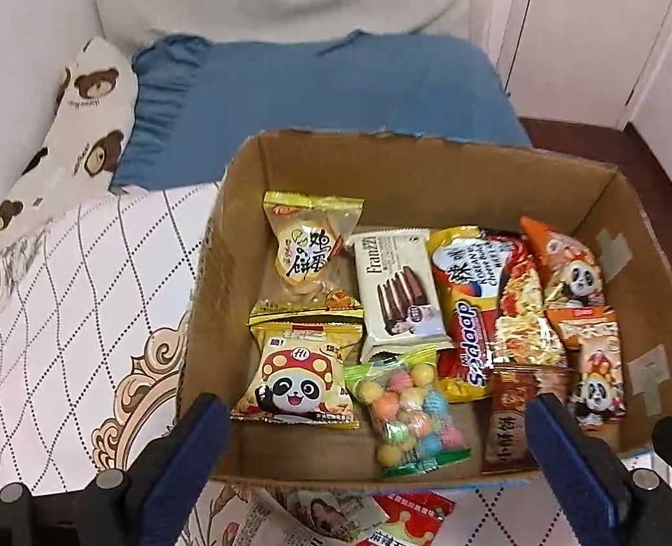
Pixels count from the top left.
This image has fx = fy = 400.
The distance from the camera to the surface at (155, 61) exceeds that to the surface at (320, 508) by 86cm.
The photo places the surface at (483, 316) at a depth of 25cm.
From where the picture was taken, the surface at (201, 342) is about 18cm away.
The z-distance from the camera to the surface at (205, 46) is 111cm.
